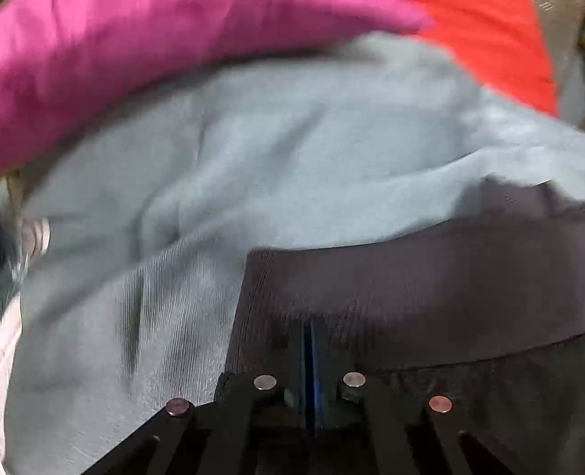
the spot at pixel (421, 292) distance to camera: 13.1cm
range the spot at pixel (171, 285) to the spot at pixel (321, 19): 18.6cm
real distance the spot at pixel (421, 292) to the spot at pixel (221, 349): 10.8cm
distance from camera to the spot at pixel (89, 326): 13.9cm
sensor-to-spot at pixel (260, 421) distance: 6.4cm
the spot at pixel (352, 341) camera distance: 12.1cm
the spot at pixel (171, 285) distance to camera: 15.1cm
